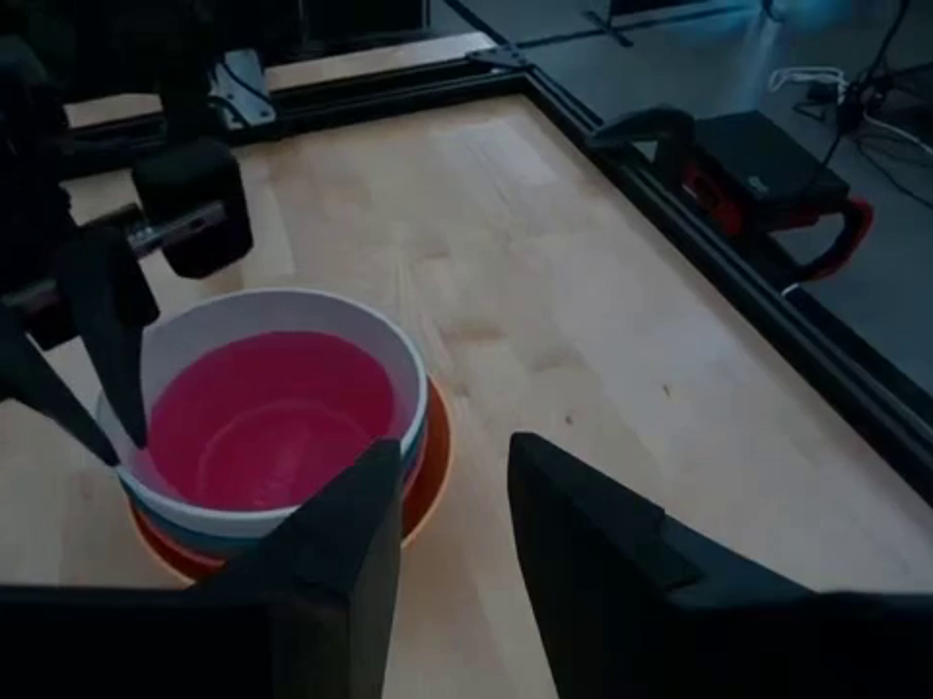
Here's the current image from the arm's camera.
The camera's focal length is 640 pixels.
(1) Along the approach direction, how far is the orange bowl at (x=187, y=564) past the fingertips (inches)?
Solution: 5.1 inches.
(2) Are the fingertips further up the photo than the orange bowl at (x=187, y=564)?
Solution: Yes.
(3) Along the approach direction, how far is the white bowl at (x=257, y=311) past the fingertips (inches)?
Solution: 8.9 inches.
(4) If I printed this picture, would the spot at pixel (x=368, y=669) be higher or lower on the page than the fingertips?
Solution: Lower.
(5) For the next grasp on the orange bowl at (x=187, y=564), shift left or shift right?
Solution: Left.
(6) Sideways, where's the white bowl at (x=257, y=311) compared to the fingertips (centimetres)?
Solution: 8.0 centimetres to the left.
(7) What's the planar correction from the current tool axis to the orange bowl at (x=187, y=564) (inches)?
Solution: 3.9 inches to the left, then 5.0 inches down.
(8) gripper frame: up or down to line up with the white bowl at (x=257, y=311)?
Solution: Down.
